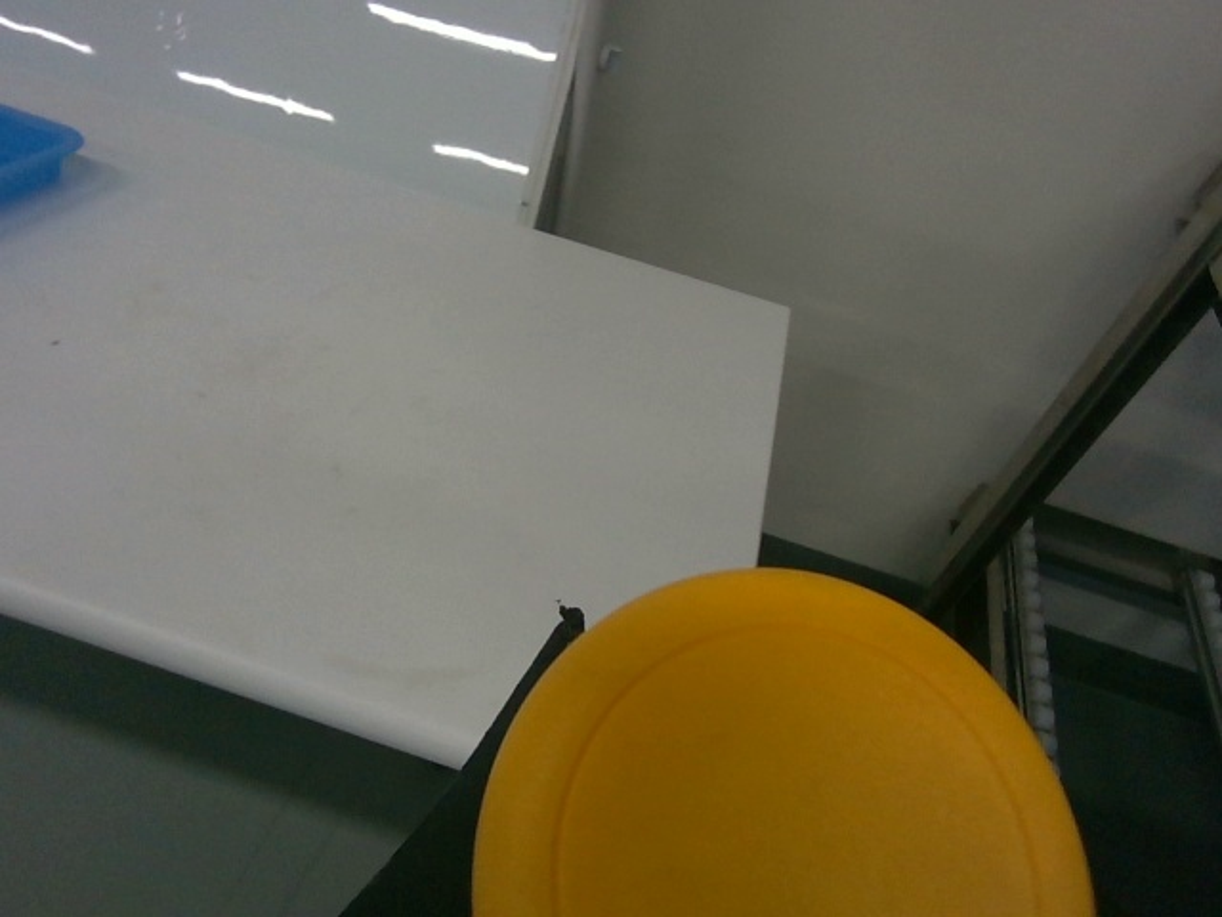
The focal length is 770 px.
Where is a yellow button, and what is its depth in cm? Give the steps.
Pixel: (783, 755)
Edge pixels: (505, 742), (1037, 742)
Size in the image = 1037 − 505 = 532 px
Actual size ≈ 5.1 cm
Distance = focal length × actual size ÷ size in the image = 770 × 5.1 ÷ 532 = 7.4 cm
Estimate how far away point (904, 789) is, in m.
0.069
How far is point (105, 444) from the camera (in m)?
0.433
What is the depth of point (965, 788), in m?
0.068
